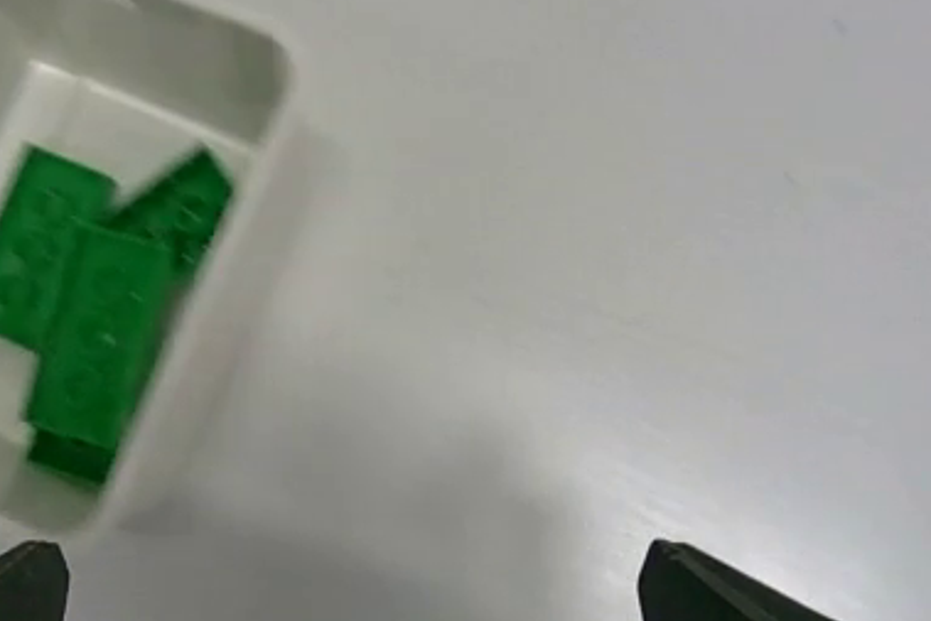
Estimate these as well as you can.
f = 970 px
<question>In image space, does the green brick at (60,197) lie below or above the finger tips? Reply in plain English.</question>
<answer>In the camera image, the green brick at (60,197) is above the finger tips.</answer>
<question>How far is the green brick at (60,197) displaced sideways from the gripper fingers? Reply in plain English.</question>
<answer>For the green brick at (60,197): 0.098 meters to the left.</answer>
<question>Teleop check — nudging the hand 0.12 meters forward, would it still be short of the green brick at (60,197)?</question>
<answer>Yes.</answer>
